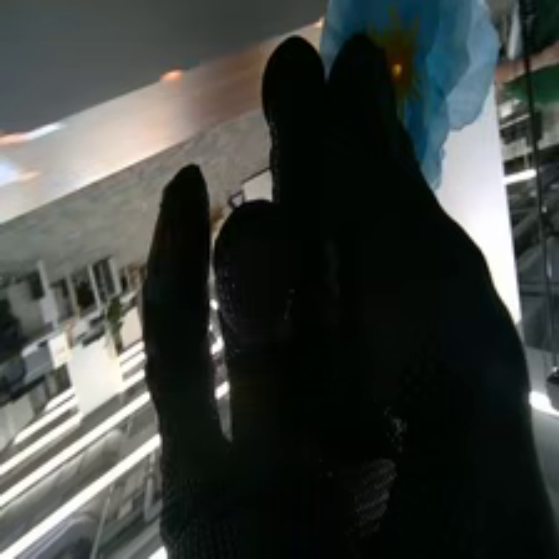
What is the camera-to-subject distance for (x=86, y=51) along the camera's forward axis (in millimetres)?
167

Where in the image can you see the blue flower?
(455, 63)

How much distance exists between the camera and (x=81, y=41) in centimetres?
16.0
